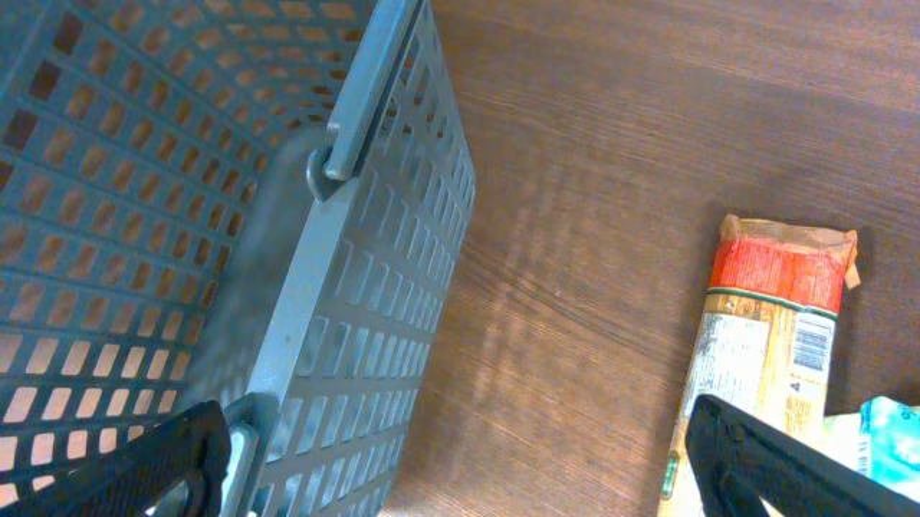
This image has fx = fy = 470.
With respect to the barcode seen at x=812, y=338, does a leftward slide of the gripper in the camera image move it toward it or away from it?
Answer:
away from it
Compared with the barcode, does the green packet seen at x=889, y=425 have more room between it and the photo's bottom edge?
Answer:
no
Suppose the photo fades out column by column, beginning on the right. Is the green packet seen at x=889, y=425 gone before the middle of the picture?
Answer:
yes
